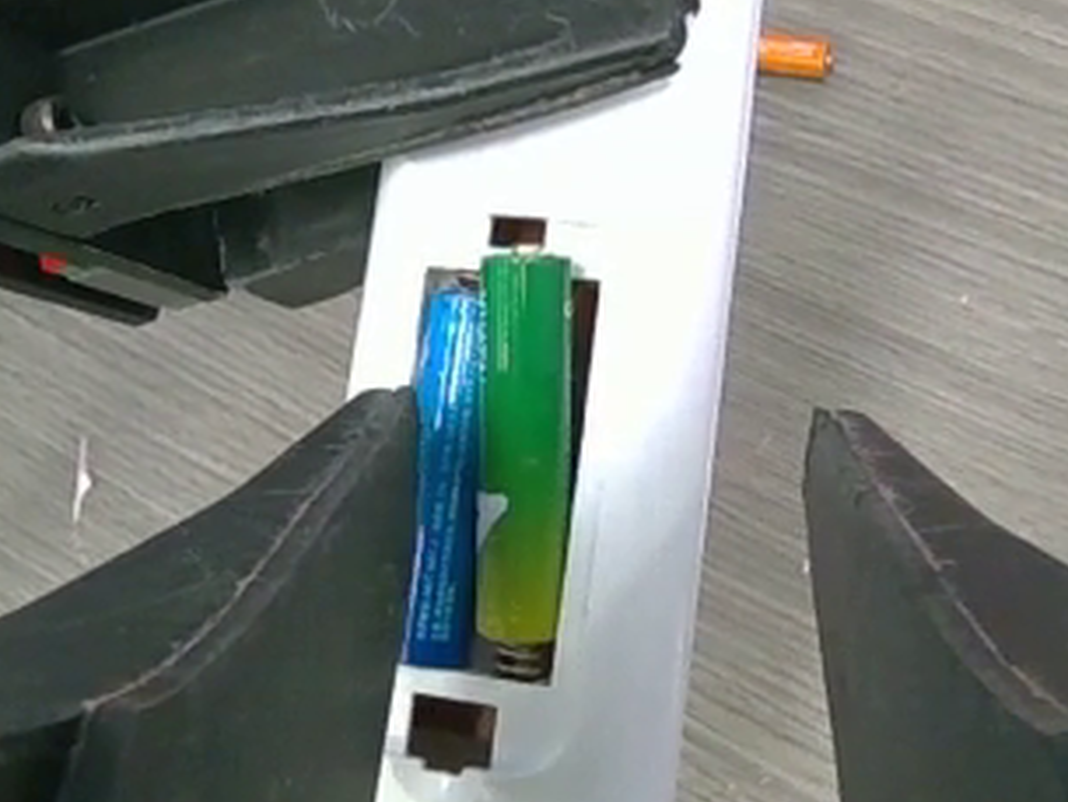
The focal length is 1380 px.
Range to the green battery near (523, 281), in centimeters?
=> About 15.0cm
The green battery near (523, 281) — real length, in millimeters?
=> About 46mm
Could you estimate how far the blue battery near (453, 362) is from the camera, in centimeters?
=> About 15.4cm
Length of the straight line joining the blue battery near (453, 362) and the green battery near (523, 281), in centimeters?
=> About 1.3cm
